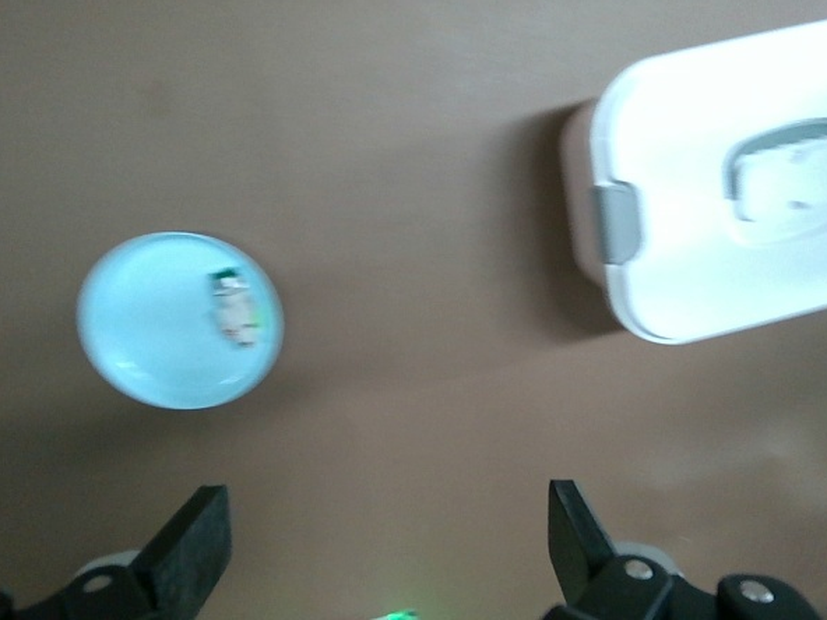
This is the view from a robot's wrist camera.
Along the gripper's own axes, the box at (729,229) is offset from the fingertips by 266 mm to the right, 88 mm up and 299 mm forward.
